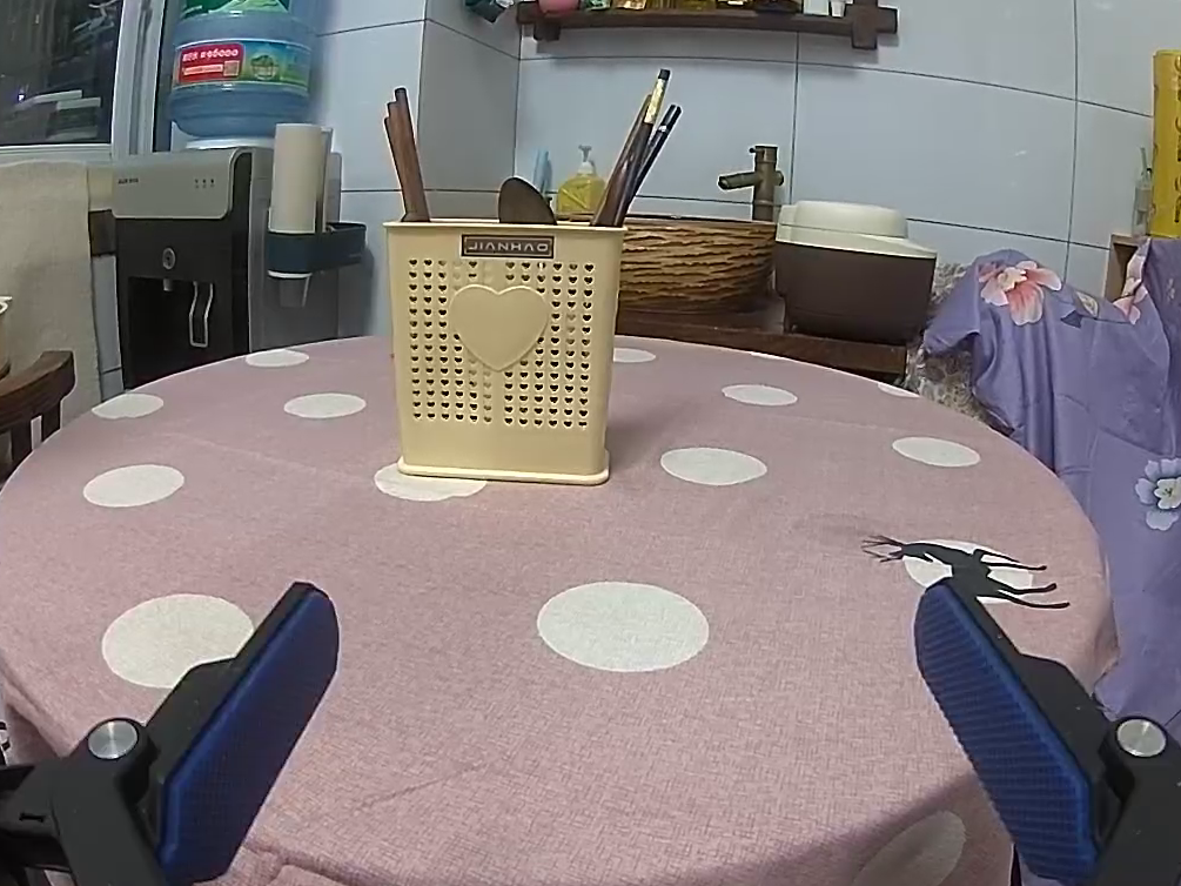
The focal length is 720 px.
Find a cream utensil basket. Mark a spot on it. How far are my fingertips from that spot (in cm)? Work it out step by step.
Where the fingertips would meet: at (631, 580), depth ≈ 12.9 cm
Cream utensil basket: at (503, 319), depth ≈ 41.2 cm
Ahead = object depth − fingertip depth = 41.2 − 12.9 = 28.3 cm
Right of the fingertips ≈ -7.2 cm
Down from the fingertips ≈ -7.2 cm
Distance = √(ahead² + right² + down²) = √(28.3² + (-7.2)² + (-7.2)²) = 30.1 cm
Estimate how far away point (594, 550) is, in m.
0.36
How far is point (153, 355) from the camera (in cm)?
106.7
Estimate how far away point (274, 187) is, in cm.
97.7
